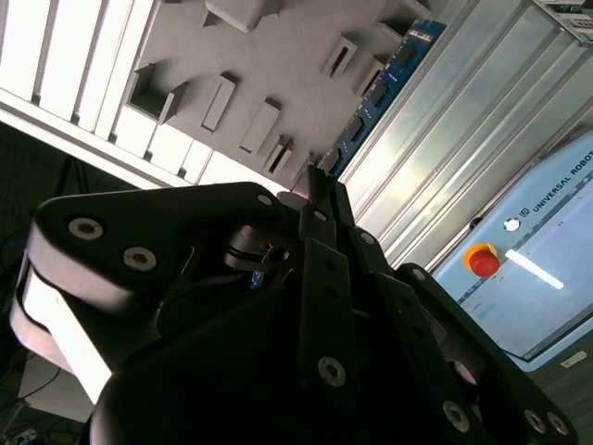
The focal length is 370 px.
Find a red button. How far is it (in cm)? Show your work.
Location: (485, 263)
Opposite edges: (476, 252), (491, 275)
Size in pixels = √((491 − 476)² + (275 − 252)²) = 27 px
Actual size ≈ 2.9 cm
Depth = focal length × actual size ÷ size in pixels = 370 × 2.9 ÷ 27 = 39.7 cm
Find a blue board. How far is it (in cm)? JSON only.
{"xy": [336, 161], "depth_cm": 16.8}
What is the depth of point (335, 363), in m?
0.070
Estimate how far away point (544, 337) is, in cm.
48.2
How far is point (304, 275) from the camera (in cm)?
8.9
